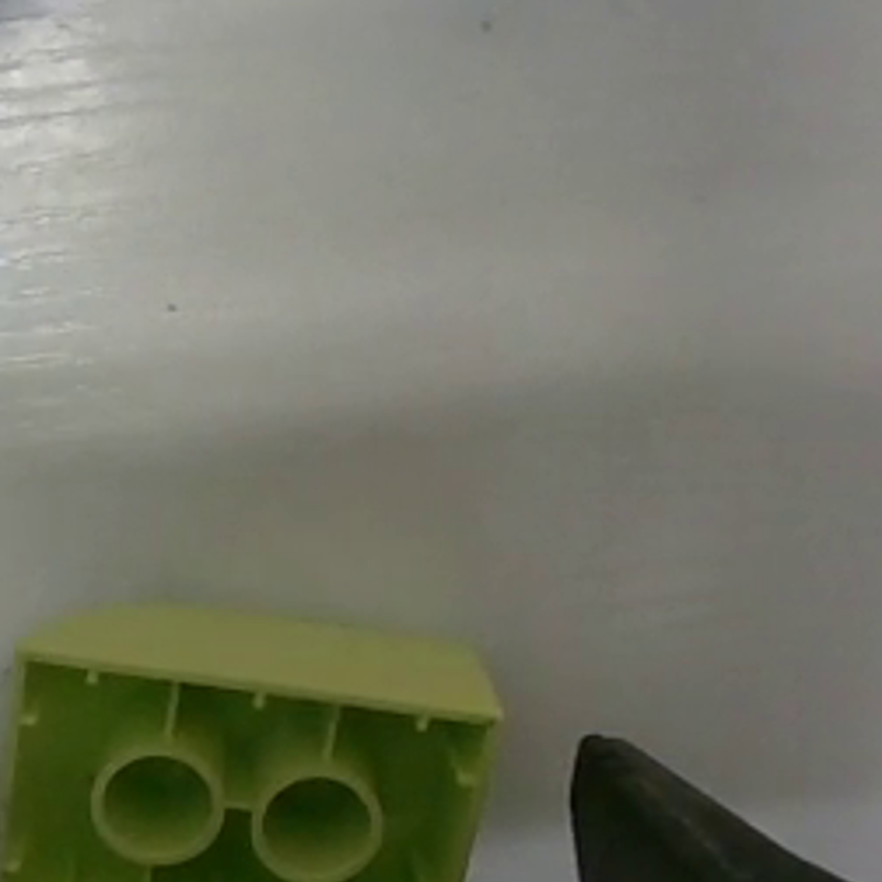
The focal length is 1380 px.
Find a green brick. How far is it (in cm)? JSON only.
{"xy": [229, 785], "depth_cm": 13.6}
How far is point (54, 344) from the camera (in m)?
0.141
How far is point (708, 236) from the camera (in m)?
0.141
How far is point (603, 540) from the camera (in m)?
0.150
